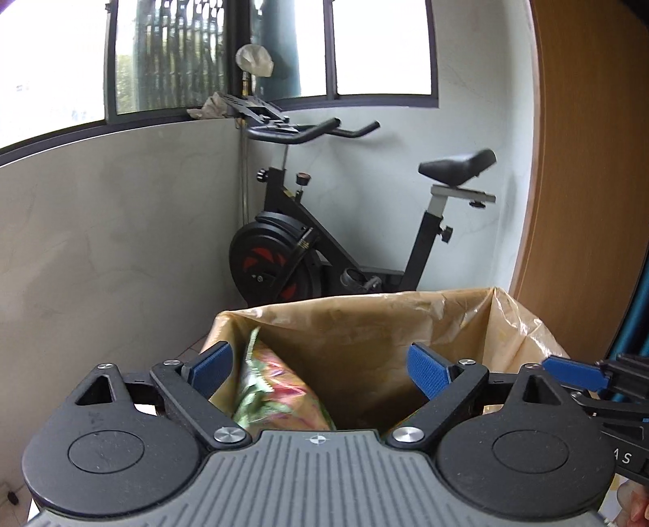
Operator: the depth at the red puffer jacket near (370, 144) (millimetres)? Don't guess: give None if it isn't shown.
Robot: None
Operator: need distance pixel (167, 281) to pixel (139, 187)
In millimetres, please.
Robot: 395
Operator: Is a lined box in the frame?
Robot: Yes
